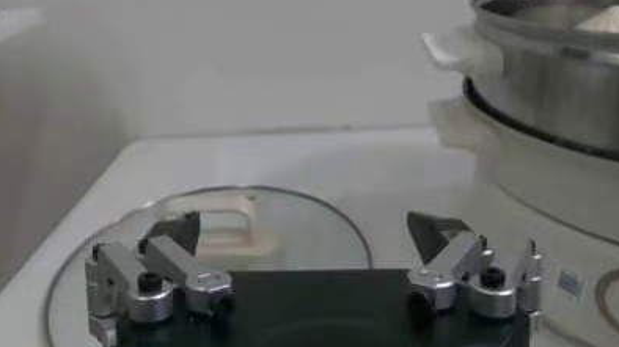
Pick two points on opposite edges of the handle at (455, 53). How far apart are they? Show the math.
Real span ≈ 4.6 cm
Opposite edges: (430, 57), (498, 48)
Span in pixels = √((498 - 430)² + (57 - 48)²) = 69 px
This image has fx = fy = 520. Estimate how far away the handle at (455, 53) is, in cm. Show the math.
Depth = focal length × real span / span in pixels = 520 × 4.6 / 69 = 34.7 cm
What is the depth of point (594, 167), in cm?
29.8
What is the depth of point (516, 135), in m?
0.339
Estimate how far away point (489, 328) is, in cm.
14.5
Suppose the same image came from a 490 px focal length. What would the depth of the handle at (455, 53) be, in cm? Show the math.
Depth = focal length × real span / span in pixels = 490 × 4.6 / 69 = 32.7 cm
